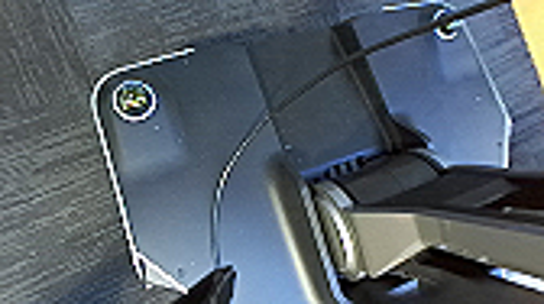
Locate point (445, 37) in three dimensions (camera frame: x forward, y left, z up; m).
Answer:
(0.514, -0.315, 0.219)

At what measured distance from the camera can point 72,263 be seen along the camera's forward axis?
59.0 centimetres

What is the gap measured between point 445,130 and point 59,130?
0.738 meters

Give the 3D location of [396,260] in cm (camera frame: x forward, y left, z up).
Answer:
(27.2, -12.1, -9.5)

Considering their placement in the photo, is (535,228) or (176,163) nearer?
(535,228)

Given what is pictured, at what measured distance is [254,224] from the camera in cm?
39.1

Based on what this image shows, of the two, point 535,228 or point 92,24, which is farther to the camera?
point 92,24

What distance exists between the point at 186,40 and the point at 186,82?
32.4 cm

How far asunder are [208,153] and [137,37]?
0.424 metres

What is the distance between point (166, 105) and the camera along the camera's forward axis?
397 millimetres

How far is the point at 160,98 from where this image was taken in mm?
396

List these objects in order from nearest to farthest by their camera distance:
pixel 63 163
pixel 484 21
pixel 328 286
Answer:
pixel 328 286, pixel 63 163, pixel 484 21

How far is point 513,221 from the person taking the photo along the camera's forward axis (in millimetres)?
178

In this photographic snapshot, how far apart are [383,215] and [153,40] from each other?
62.3 cm

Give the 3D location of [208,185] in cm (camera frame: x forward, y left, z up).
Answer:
(38.9, 8.0, -3.5)

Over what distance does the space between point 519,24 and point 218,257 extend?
1.210 meters

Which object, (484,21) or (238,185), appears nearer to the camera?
(238,185)

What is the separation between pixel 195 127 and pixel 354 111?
26.1 cm

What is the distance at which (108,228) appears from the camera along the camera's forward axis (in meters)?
0.612

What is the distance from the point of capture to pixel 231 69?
0.429m

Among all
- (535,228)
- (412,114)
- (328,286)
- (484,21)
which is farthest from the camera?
(484,21)

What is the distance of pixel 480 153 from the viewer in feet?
1.604

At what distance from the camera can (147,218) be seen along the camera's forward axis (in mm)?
370
